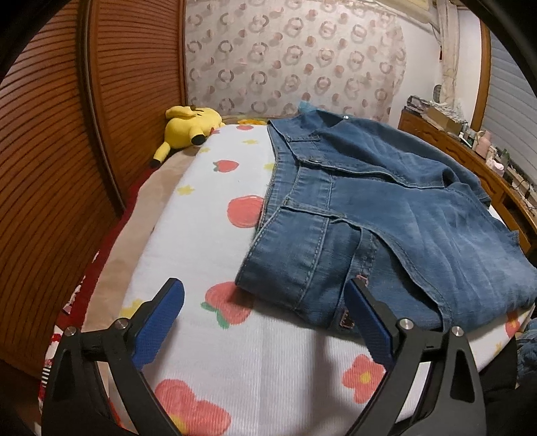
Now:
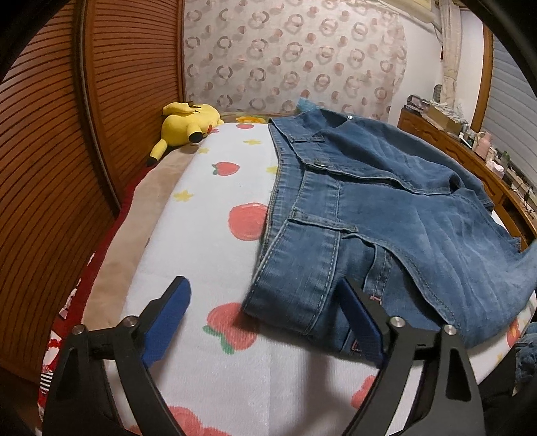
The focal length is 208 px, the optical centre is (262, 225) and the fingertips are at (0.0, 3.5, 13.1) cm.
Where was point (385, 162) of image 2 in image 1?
[379, 159]
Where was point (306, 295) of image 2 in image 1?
[293, 270]
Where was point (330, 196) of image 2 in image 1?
[323, 189]
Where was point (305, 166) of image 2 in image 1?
[300, 162]
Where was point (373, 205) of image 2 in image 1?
[364, 197]
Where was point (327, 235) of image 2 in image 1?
[316, 220]
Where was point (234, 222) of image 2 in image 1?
[232, 212]
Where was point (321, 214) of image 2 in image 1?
[312, 204]
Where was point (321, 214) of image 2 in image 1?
[312, 203]
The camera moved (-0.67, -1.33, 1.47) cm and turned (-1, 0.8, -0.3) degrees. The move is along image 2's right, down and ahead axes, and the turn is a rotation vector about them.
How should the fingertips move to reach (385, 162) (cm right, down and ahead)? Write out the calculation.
In image 1: (379, 159)
Lens distortion: too large to triangulate
Estimated depth ~ 25.8 cm
Right of the camera ~ 18.1 cm
Down from the camera ~ -9.3 cm
From the fingertips = (right, down, depth) - fingertips = (18.1, -9.3, 25.8) - (0.0, 3.5, 13.1) = (18.1, -12.8, 12.7) cm
Would the fingertips close on that exact spot? no
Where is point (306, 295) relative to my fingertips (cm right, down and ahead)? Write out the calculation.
In image 1: (293, 270)
Lens distortion: small
Without the rotation = (293, 270) rotated by (1, -0.8, 0.3) degrees = (290, 266)
Shift in y = 266 - 295 = -29 px
Pixels from centre = 266 - 225 = 41 px
Depth = (focal length * move down - pixels from centre * move ahead) / shift = (208 * (-1.33) - 41 * 1.47) / (-29) = (-276.64 - 60.27) / (-29) = -336.91 / (-29) = 11.6 cm
Right of the camera ~ 2.6 cm
Down from the camera ~ 4.1 cm
From the fingertips = (right, down, depth) - fingertips = (2.6, 4.1, 11.6) - (0.0, 3.5, 13.1) = (2.6, 0.6, -1.5) cm
Would the fingertips close on that exact spot? maybe
